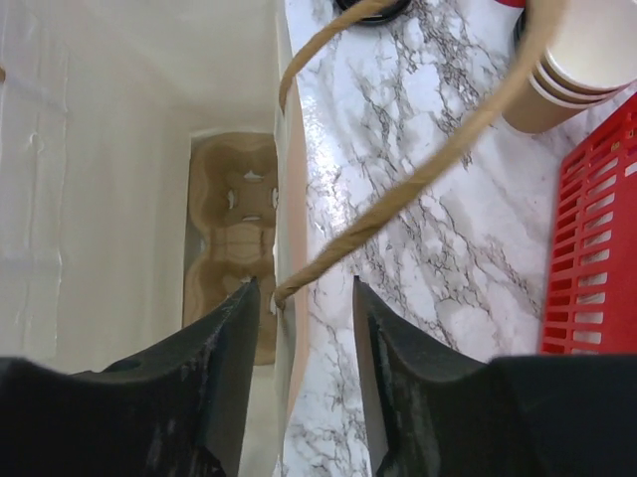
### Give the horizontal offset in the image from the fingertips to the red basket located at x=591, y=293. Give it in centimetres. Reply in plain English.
Should be 21.9 cm right.

